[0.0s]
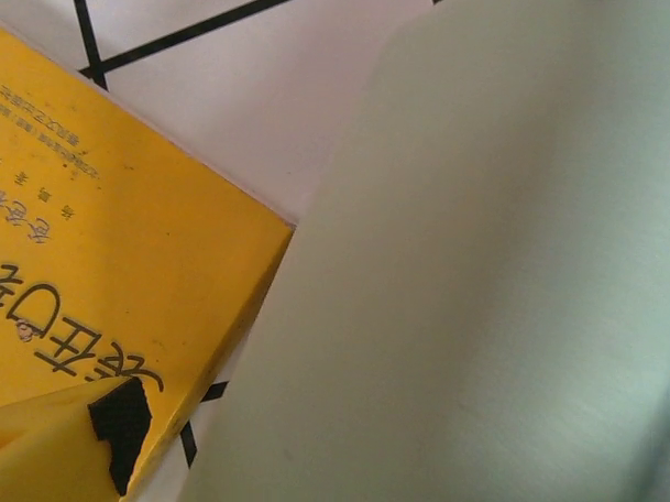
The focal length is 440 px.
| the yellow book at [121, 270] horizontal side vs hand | left |
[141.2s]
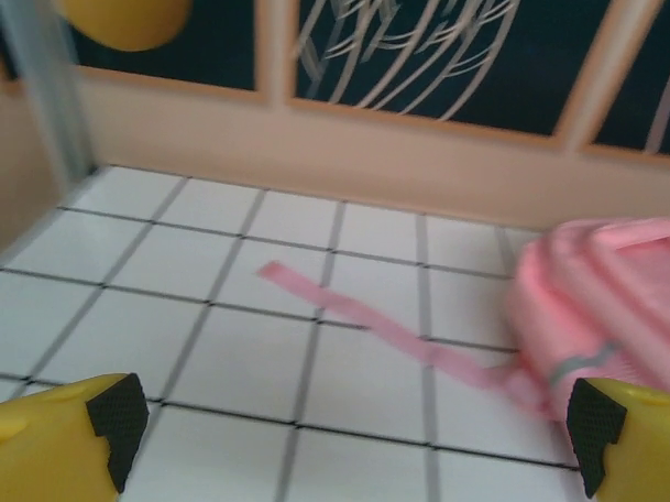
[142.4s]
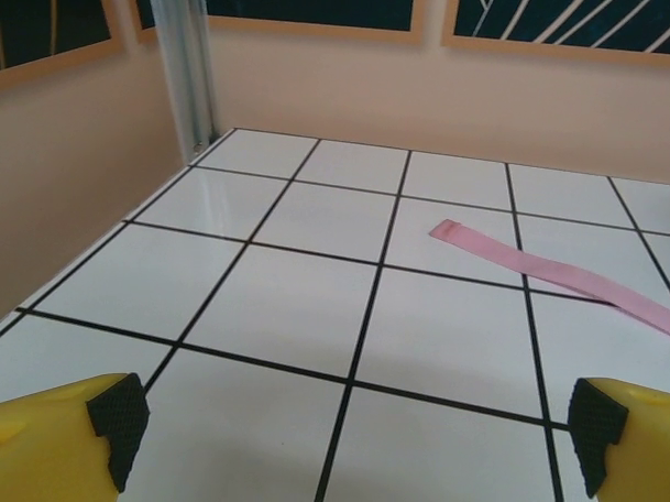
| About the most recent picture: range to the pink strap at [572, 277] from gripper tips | 26 centimeters |
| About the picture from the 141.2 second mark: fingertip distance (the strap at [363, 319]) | 31 centimeters |
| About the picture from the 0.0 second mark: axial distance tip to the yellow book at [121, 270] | 3 centimeters |
